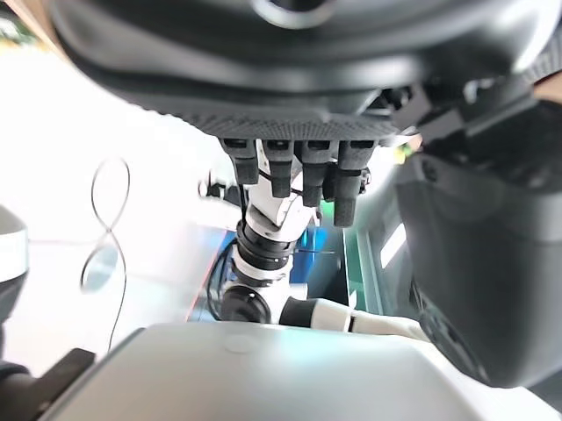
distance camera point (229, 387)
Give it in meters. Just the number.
0.097
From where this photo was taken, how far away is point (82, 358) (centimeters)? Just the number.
18.8
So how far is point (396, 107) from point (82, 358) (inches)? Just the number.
9.7
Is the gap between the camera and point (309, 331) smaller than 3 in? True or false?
False
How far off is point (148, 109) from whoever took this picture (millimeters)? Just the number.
63
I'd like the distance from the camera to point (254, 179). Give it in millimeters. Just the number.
163
